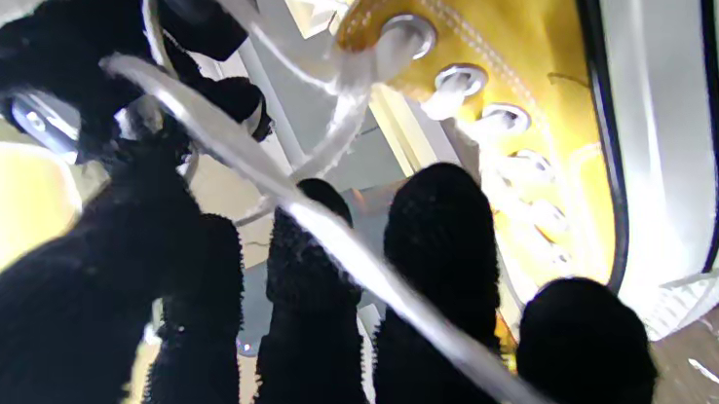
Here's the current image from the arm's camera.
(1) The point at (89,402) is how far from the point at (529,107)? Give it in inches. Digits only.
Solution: 4.0
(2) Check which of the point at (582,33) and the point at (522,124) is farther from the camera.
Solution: point at (522,124)
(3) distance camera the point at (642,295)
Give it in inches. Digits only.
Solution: 5.7
